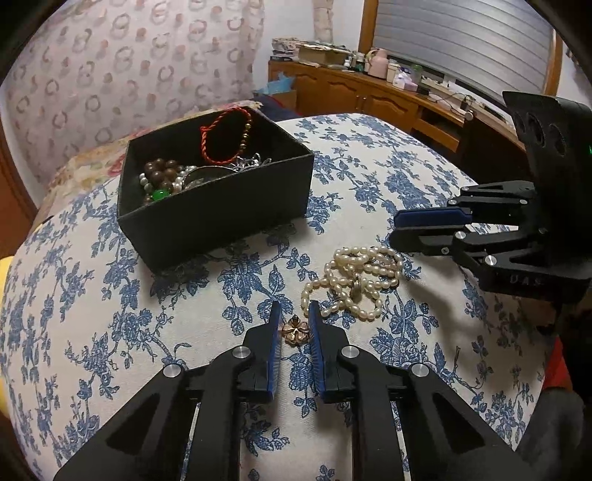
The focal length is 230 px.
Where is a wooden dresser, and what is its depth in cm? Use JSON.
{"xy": [370, 96], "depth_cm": 111.9}
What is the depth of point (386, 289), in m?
0.148
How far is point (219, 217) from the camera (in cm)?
13.7
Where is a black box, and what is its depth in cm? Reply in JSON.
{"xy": [215, 207], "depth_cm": 12.8}
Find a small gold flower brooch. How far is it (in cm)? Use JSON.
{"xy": [294, 328], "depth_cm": 12.6}
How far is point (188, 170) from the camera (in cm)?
18.9
